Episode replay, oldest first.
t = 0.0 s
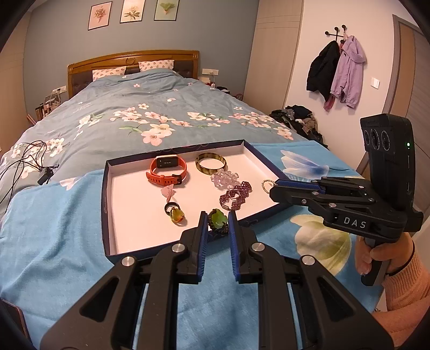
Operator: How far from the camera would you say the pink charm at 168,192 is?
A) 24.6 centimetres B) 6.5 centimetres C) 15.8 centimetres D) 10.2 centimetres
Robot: A
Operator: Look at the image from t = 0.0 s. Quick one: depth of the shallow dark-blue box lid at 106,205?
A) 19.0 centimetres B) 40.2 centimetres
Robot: A
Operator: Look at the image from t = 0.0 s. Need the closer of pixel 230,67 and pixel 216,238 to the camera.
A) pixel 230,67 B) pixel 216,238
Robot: B
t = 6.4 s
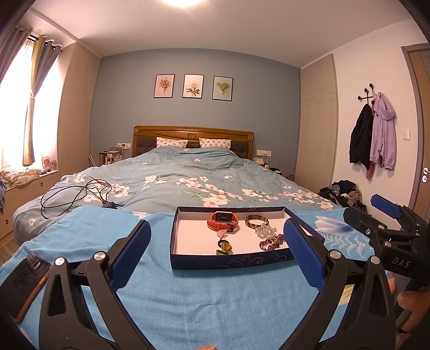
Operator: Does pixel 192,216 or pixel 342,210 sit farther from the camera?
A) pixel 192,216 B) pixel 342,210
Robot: B
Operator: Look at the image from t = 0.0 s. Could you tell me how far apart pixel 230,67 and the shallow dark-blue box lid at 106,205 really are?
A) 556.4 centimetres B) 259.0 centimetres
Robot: B
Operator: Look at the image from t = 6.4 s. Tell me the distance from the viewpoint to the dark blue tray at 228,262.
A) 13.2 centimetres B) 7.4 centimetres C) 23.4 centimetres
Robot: C
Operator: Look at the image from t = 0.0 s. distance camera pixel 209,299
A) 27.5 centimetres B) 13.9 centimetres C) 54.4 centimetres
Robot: B
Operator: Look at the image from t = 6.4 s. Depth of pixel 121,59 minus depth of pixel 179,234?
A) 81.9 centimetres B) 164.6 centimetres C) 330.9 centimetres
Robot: B
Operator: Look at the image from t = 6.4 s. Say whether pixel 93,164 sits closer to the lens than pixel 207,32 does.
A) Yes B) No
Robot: B
